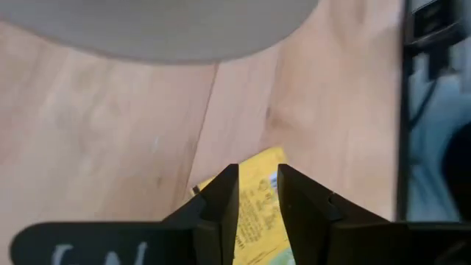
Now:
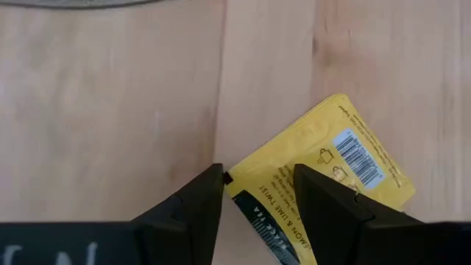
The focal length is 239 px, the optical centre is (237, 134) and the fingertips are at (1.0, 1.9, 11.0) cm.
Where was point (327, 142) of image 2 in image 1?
[265, 176]
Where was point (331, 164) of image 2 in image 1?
[265, 192]
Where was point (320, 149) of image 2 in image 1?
[261, 180]
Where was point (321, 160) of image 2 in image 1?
[260, 188]
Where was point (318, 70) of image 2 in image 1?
[267, 128]
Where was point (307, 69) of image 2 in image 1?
[261, 126]
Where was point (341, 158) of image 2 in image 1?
[272, 189]
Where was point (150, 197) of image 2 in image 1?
[140, 197]
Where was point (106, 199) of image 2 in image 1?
[107, 196]
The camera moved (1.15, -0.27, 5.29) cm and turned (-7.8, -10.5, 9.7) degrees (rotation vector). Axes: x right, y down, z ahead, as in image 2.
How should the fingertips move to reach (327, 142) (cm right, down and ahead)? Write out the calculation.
Same point in image 1: (265, 176)
Lens distortion: small
With the camera's turn undone = (265, 176) rotated by (7.8, 10.5, -9.7) degrees = (314, 135)
Disparity in x = 314 − 327 = -13 px
Pixels from centre = 314 − 237 = 77 px
Depth = (focal length × move right − pixels from centre × move ahead) / disparity = (239 × 1.15 − 77 × 5.29) / (-13) = (274.85 − 407.33) / (-13) = -132.48 / (-13) = 10.2 cm
Right of the camera = (x − centre x) × depth / focal length = (327 − 237) × 10.2 / 239 = 3.8 cm
Down from the camera = (y − centre y) × depth / focal length = (142 − 134) × 10.2 / 239 = 0.3 cm
From the fingertips = (right, down, depth) − fingertips = (3.8, 0.3, 10.2) − (1.0, 1.9, 11.0) = (2.8, -1.6, -0.8) cm
Between the fingers? maybe
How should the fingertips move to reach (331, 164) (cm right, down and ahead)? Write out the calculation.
Same point in image 1: (265, 192)
Lens distortion: small
With the camera's turn undone = (265, 192) rotated by (7.8, 10.5, -9.7) degrees = (317, 151)
Disparity in x = 317 − 331 = -14 px
Pixels from centre = 317 − 237 = 80 px
Depth = (focal length × move right − pixels from centre × move ahead) / disparity = (239 × 1.15 − 80 × 5.29) / (-14) = (274.85 − 423.2) / (-14) = -148.35 / (-14) = 10.6 cm
Right of the camera = (x − centre x) × depth / focal length = (331 − 237) × 10.6 / 239 = 4.2 cm
Down from the camera = (y − centre y) × depth / focal length = (164 − 134) × 10.6 / 239 = 1.3 cm
From the fingertips = (right, down, depth) − fingertips = (4.2, 1.3, 10.6) − (1.0, 1.9, 11.0) = (3.2, -0.6, -0.4) cm
Between the fingers? maybe
